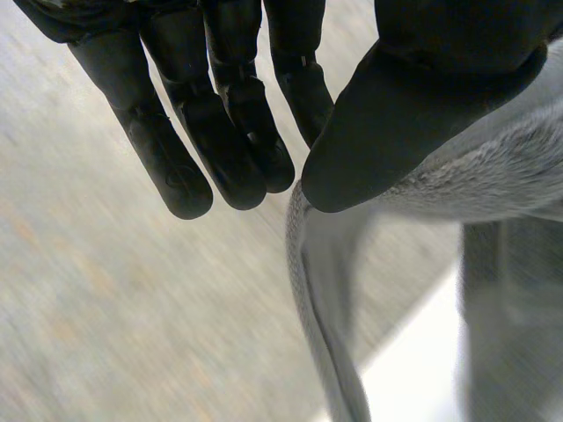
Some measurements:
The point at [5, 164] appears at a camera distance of 592 millimeters.
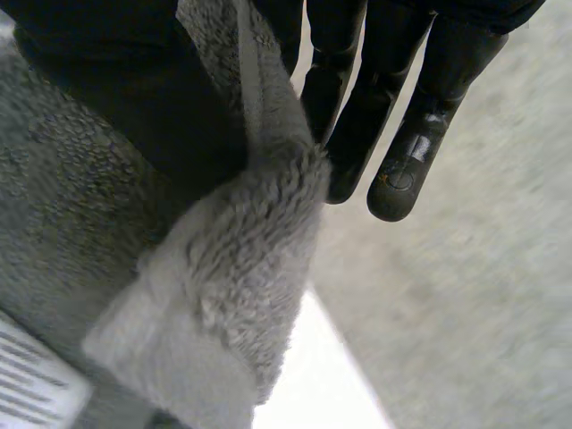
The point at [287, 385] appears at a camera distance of 411 millimeters.
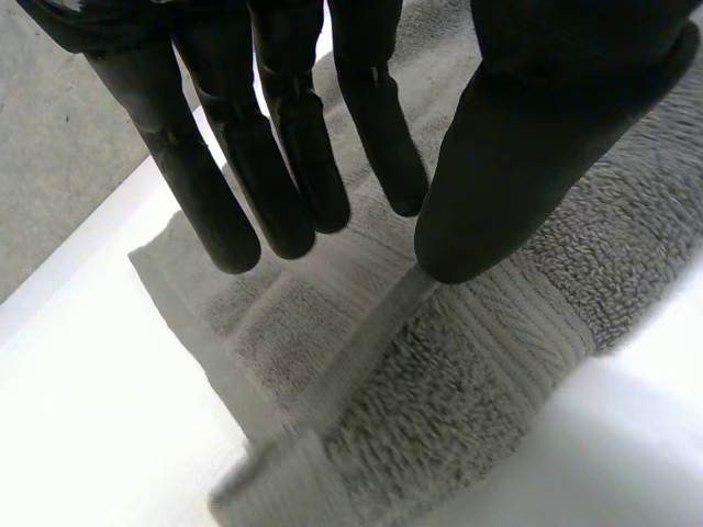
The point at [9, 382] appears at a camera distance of 374 millimeters.
